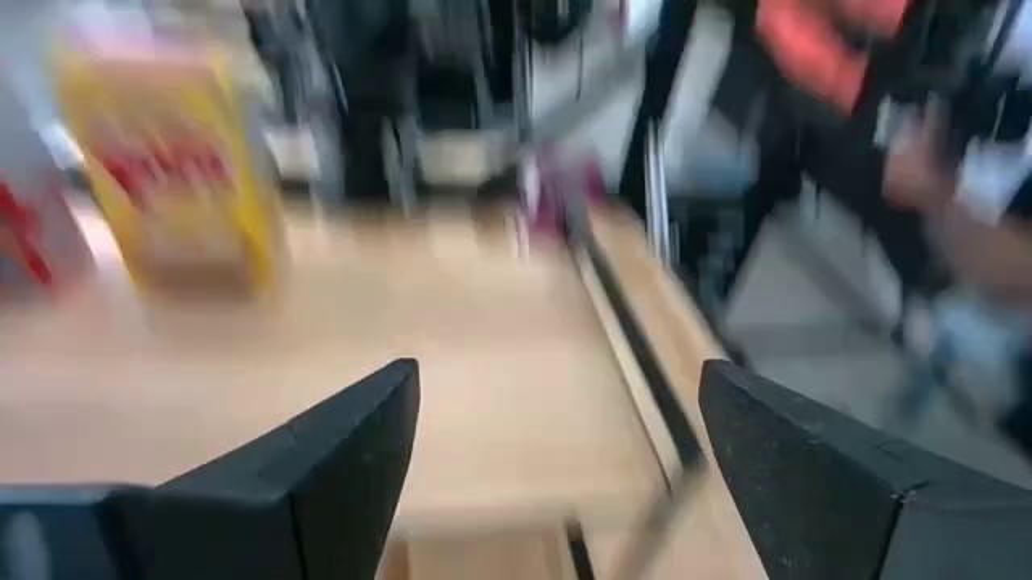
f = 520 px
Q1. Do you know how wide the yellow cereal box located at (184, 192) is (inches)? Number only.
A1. 3.0

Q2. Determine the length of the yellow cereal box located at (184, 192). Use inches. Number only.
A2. 4.8

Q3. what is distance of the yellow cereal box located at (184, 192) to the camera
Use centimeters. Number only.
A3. 25.3

